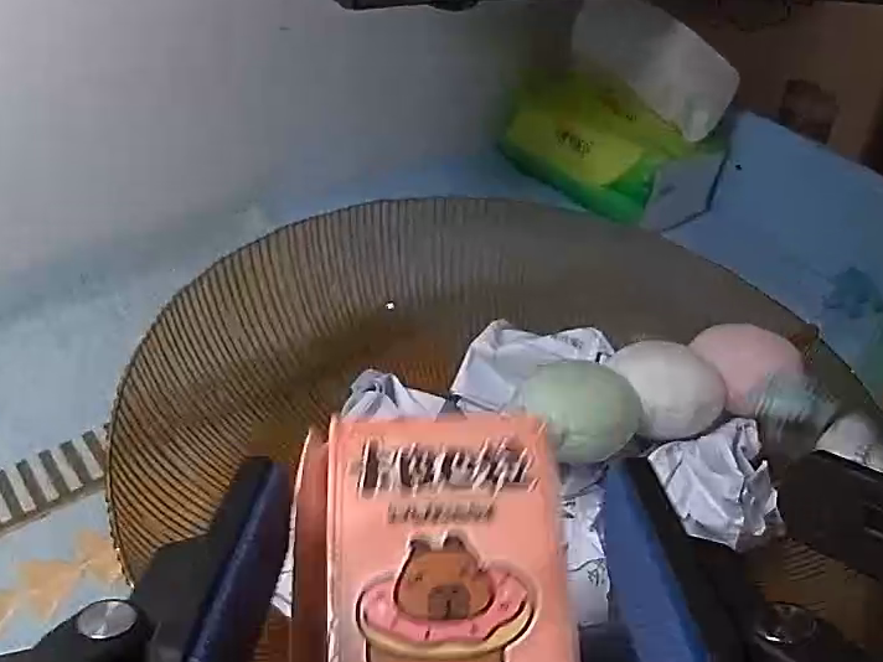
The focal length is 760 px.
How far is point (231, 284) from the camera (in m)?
0.272
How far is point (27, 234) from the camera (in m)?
0.327
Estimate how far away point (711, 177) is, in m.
0.520
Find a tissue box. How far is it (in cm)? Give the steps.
Pixel: (582, 135)
Edges: (515, 107), (710, 193)
Span in pixels = sqrt((710 - 515)^2 + (193 - 107)^2) = 213 px
Real span: about 15.2 cm
Depth = focal length * real span / span in pixels = 760 * 15.2 / 213 = 54.2 cm
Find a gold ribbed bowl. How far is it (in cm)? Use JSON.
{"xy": [264, 342], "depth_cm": 28.3}
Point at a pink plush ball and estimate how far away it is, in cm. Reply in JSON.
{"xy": [747, 353], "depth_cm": 26.4}
